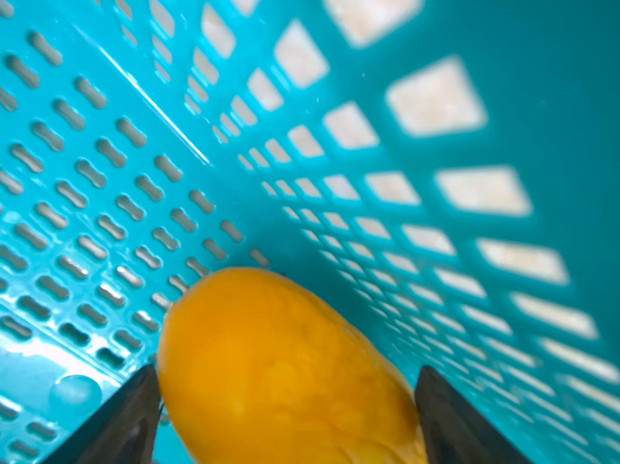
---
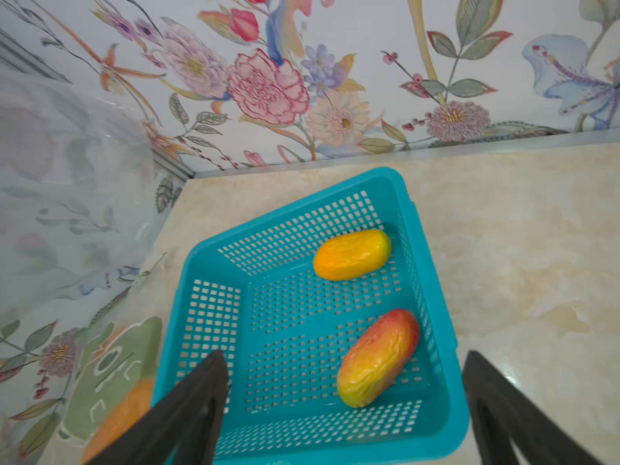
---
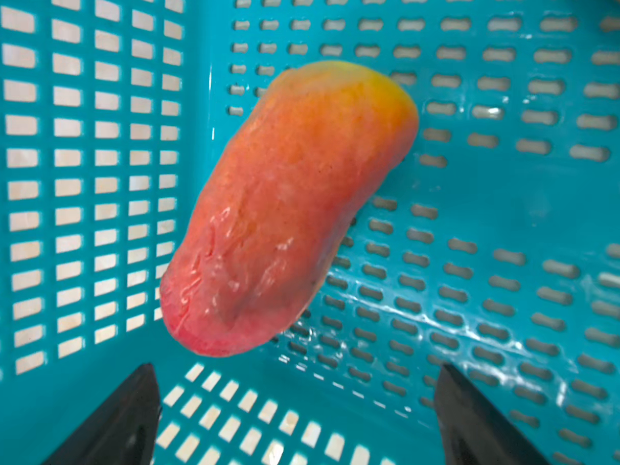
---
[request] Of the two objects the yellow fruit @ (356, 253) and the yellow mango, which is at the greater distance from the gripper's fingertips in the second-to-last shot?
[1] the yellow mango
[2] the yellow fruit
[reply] 2
